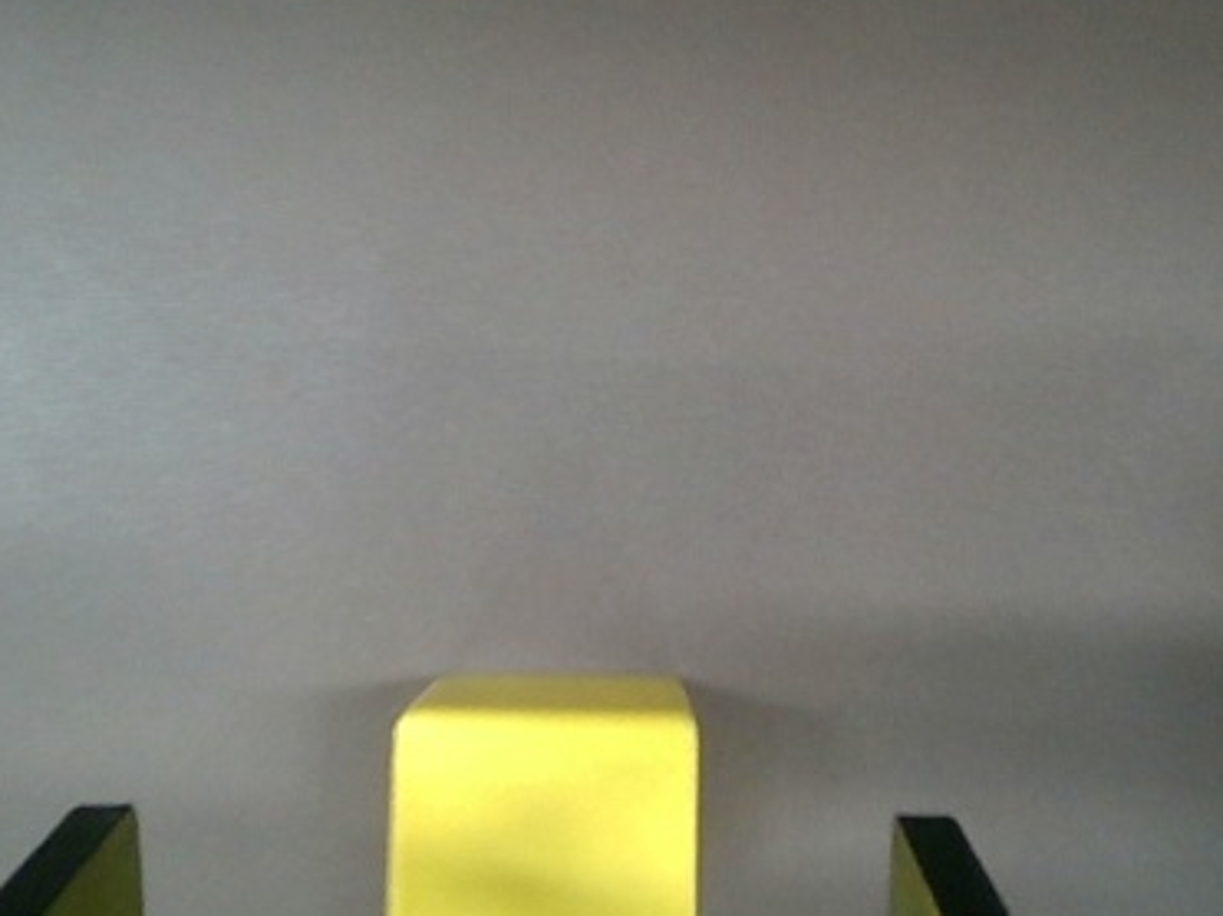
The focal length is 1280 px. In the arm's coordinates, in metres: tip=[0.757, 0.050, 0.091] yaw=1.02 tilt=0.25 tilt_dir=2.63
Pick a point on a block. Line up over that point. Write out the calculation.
Block: pixel (542, 907)
Where the gripper would land: (544, 791)
Offset right in the image: about -0.001 m
Offset up in the image: about -0.018 m
Image right, in the arm's axes = (cos(yaw), sin(yaw)) = (cos(1.02), sin(1.02)) = (0.523, 0.852)
Image up, in the arm's axes = (-sin(yaw), cos(yaw)) = (-0.852, 0.523)
Move = offset right * image right + offset up * image up = -0.001 * (0.523, 0.852) + (-0.018) * (-0.852, 0.523) = (0.015, -0.010) m
Goal = tip + move = (0.757, 0.050) + (0.015, -0.010) = (0.772, 0.040) m
Length of the move = sqrt(0.015^2 + (-0.010)^2) = 0.018 m
Already lined up (within 0.02 m)? 0.018 < 0.02, so yes
